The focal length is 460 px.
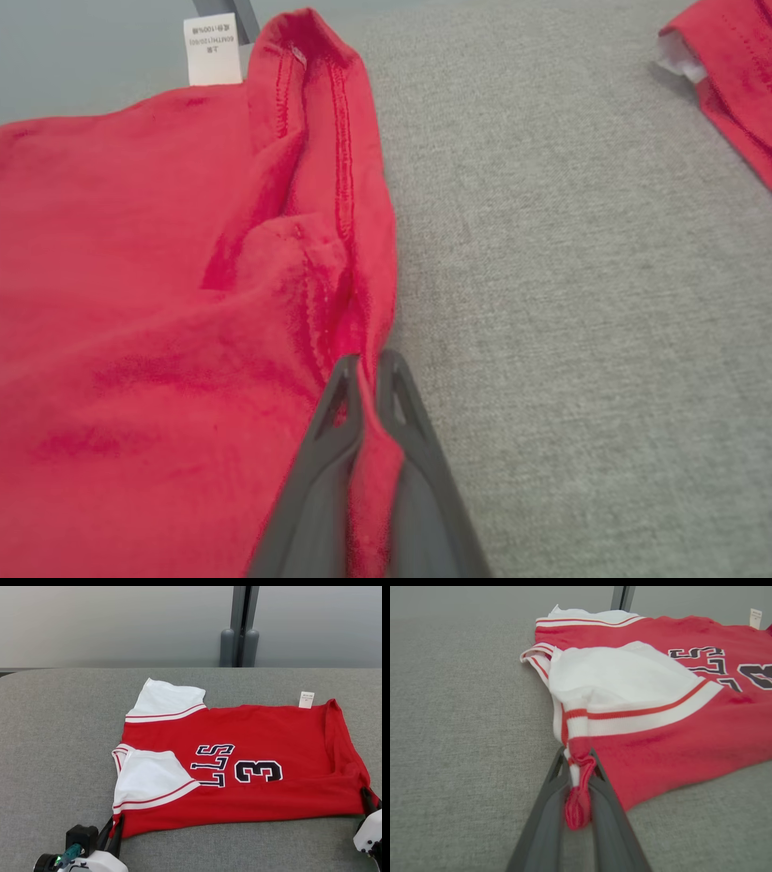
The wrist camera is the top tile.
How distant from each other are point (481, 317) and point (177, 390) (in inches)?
3.12

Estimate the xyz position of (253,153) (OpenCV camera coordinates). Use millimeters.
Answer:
(-48, -48, 167)

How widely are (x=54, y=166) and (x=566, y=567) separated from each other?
0.771 ft

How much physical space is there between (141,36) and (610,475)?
0.663 m

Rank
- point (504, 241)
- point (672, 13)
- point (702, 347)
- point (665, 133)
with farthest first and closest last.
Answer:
point (672, 13)
point (665, 133)
point (504, 241)
point (702, 347)

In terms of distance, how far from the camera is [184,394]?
0.357 feet

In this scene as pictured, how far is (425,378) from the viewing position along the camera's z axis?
0.114 m

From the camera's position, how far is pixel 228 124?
0.643ft

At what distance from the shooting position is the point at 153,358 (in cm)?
11.1

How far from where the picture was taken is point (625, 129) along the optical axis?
0.164 m

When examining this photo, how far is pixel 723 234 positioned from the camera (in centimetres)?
13.0

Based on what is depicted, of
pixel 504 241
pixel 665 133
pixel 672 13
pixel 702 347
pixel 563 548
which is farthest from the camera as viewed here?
pixel 672 13

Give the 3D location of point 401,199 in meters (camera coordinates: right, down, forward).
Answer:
(0.005, -0.030, 0.157)

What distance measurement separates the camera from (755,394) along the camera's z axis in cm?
10.3

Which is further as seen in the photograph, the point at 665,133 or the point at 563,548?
the point at 665,133

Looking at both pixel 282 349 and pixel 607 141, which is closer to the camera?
pixel 282 349

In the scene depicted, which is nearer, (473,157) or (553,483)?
(553,483)

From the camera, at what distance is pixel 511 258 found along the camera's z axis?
135mm

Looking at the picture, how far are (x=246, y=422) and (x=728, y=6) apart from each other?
0.657 ft

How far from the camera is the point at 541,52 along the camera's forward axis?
8.15 inches

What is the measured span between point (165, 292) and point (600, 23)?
8.54 inches

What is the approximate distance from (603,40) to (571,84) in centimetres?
4.0

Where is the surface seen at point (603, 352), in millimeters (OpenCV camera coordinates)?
(52, 15, 113)
